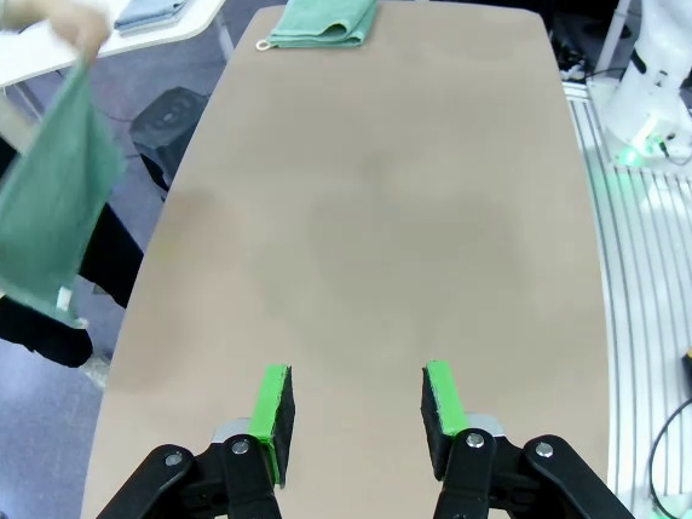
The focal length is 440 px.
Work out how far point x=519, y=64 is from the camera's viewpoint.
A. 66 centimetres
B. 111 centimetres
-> A.
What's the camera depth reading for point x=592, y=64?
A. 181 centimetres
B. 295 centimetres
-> A.
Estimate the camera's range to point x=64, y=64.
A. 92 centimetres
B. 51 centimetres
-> A.
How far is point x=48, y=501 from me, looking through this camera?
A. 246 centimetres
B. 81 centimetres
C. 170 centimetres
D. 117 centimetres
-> D.
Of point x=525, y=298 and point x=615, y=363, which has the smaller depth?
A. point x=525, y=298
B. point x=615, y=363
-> A.
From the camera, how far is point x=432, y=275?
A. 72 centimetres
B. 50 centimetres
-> B.
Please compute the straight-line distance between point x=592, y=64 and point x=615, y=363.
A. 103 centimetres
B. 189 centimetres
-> B.
